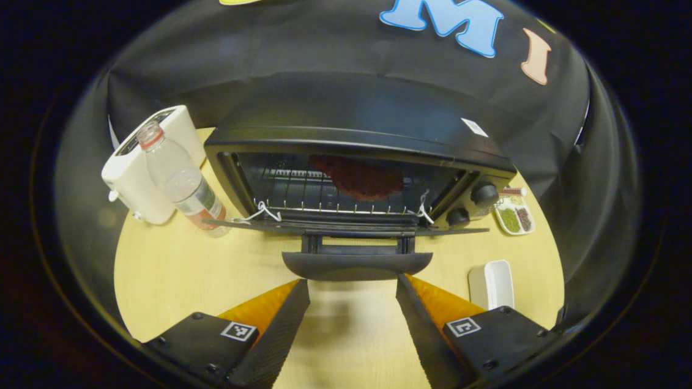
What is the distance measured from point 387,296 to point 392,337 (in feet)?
0.241

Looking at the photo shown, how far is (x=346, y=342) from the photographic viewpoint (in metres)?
0.184

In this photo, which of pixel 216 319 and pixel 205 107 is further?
pixel 205 107

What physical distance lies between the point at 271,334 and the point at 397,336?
218mm

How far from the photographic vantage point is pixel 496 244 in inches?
11.65

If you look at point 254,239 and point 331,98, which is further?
point 254,239

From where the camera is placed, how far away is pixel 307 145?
0.127 meters

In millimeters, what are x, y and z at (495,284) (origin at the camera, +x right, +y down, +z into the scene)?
(263, 178, 232)

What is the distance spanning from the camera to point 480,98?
0.427 metres

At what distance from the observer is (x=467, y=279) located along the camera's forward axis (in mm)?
250

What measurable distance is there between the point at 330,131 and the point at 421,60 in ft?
1.355

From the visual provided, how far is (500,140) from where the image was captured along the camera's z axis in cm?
57.8

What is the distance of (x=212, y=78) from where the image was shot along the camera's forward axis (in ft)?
1.116

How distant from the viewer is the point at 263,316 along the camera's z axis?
0.272ft

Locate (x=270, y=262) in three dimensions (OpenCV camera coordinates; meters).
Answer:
(-0.107, 0.109, 0.248)

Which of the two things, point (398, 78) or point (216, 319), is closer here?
point (216, 319)

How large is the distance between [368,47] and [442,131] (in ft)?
1.150

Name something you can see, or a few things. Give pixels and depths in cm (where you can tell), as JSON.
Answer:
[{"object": "wire rack", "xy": [322, 200]}, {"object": "electric oven", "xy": [358, 154], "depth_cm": 13.4}, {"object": "clear plastic bottle", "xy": [184, 185]}, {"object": "white rectangular tray", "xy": [493, 284], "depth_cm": 23.4}, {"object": "handle", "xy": [355, 264]}, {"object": "pale wooden table", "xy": [169, 270]}]
